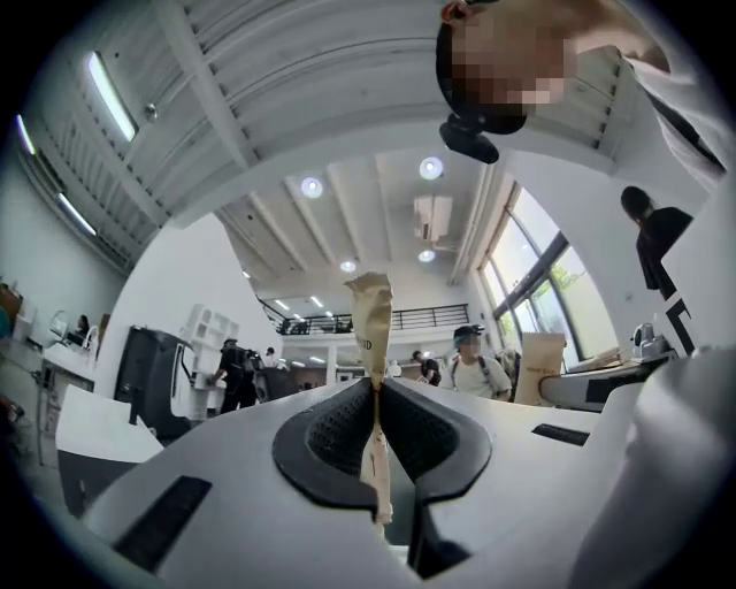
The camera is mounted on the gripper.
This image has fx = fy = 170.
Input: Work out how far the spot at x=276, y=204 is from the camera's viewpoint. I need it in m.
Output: 4.862 m
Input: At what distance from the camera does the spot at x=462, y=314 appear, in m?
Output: 5.977 m
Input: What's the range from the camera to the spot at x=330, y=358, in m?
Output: 5.734 m
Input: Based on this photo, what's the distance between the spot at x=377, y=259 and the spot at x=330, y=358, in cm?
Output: 434.0 cm
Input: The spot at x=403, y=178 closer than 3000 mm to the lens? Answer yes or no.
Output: no
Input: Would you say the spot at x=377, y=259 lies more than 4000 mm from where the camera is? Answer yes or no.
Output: yes
